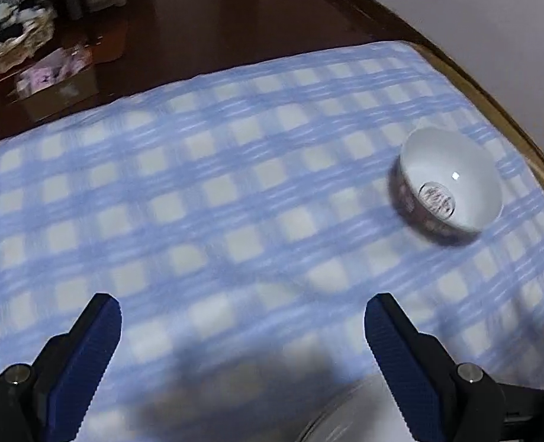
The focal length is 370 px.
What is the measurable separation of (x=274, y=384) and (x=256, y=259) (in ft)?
0.335

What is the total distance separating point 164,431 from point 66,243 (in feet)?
0.575

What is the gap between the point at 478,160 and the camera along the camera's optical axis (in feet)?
1.052

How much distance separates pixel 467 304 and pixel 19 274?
1.281 feet

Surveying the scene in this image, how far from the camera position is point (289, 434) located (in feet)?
0.755

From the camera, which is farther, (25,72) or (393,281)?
(25,72)

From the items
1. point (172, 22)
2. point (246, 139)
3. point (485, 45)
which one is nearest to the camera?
point (246, 139)

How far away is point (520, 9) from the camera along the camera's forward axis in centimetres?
79.0

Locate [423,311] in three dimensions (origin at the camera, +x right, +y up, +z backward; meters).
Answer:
(0.125, -0.075, -0.276)

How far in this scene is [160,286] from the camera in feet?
0.881

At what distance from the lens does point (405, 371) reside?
8.5cm

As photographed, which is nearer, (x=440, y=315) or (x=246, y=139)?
(x=440, y=315)

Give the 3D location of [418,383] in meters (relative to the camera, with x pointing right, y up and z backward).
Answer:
(0.036, -0.039, -0.077)

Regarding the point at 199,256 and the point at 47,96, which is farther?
the point at 47,96

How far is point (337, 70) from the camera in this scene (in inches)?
16.59

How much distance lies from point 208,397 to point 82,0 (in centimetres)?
124.8

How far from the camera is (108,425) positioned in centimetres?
20.9

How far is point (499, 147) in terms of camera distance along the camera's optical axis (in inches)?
15.97

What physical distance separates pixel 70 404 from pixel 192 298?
0.640 ft

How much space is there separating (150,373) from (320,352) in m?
0.123

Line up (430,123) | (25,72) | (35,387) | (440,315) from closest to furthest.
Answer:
(35,387)
(440,315)
(430,123)
(25,72)

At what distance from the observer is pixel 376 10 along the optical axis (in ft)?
4.305

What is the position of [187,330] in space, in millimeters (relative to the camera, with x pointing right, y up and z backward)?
(-60, -79, -249)
